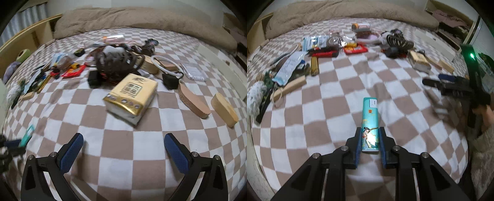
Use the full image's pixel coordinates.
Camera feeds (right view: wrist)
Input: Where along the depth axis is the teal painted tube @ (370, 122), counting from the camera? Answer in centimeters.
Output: Somewhere near 12.3 centimeters.
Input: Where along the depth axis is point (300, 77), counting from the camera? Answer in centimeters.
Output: Somewhere near 15.3 centimeters.
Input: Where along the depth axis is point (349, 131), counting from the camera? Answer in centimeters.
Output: Somewhere near 12.5 centimeters.
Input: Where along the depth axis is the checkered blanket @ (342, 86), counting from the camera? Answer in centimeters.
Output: Somewhere near 16.4 centimeters.
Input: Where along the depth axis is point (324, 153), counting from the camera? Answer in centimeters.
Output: Somewhere near 10.3 centimeters.
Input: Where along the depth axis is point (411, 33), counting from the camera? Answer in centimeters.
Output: Somewhere near 45.6 centimeters.
